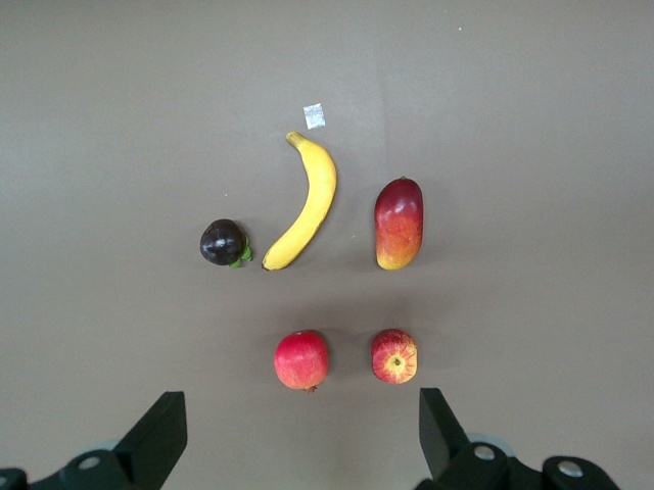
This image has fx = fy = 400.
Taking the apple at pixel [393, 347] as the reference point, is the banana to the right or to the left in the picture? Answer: left
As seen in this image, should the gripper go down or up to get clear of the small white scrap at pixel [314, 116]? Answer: down
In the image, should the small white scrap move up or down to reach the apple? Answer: down
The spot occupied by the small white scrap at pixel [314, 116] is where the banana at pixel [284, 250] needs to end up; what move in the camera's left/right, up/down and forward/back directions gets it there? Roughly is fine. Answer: right by 4 cm, then up by 18 cm, then back by 1 cm
